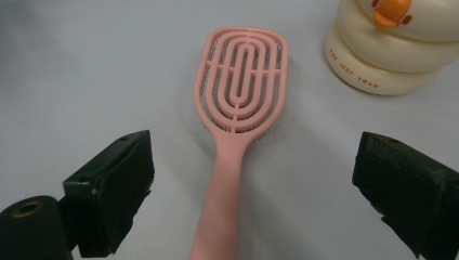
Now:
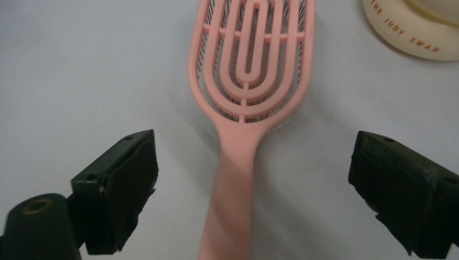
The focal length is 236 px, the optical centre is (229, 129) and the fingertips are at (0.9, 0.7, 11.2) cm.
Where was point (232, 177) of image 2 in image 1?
[223, 178]
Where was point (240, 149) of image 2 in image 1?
[230, 154]
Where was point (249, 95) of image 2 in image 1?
[239, 113]
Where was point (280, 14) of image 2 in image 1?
[263, 57]
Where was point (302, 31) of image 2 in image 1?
[278, 69]
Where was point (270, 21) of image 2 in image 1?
[256, 61]
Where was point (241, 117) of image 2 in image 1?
[233, 129]
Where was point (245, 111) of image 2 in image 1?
[235, 124]
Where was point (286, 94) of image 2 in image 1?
[266, 113]
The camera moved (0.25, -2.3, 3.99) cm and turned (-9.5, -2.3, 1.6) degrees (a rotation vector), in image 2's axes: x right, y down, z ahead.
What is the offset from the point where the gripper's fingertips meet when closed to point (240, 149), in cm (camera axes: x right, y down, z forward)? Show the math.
In image 1: (230, 154)
Lens distortion: small
Without the rotation = (230, 154) rotated by (9.5, 2.3, -1.6) degrees = (240, 115)
Disparity in y = 115 - 149 = -34 px
Pixels from centre = 115 - 129 = -14 px
Depth = (focal length × move down - pixels from centre × move ahead) / disparity = (236 × (-2.3) - (-14) × 3.99) / (-34) = (-542.8 - (-55.86)) / (-34) = -486.94 / (-34) = 14.3 cm
Right of the camera = (x - centre x) × depth / focal length = (240 - 229) × 14.3 / 236 = 0.7 cm
Down from the camera = (y - centre y) × depth / focal length = (149 - 129) × 14.3 / 236 = 1.2 cm
From the fingertips = (right, down, depth) - fingertips = (0.7, 1.2, 14.3) - (0.9, 0.7, 11.2) = (-0.2, 0.5, 3.1) cm
Would closing now pinch that exact spot? no
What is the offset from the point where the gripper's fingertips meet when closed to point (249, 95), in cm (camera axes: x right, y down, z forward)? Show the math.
In image 1: (239, 113)
Lens distortion: small
Without the rotation = (239, 113) rotated by (9.5, 2.3, -1.6) degrees = (248, 72)
Disparity in y = 72 - 95 = -23 px
Pixels from centre = 72 - 129 = -57 px
Depth = (focal length × move down - pixels from centre × move ahead) / disparity = (236 × (-2.3) - (-57) × 3.99) / (-23) = (-542.8 - (-227.43)) / (-23) = -315.37 / (-23) = 13.7 cm
Right of the camera = (x - centre x) × depth / focal length = (249 - 229) × 13.7 / 236 = 1.2 cm
Down from the camera = (y - centre y) × depth / focal length = (95 - 129) × 13.7 / 236 = -2.0 cm
From the fingertips = (right, down, depth) - fingertips = (1.2, -2.0, 13.7) - (0.9, 0.7, 11.2) = (0.3, -2.7, 2.5) cm
Would closing now pinch that exact spot? no
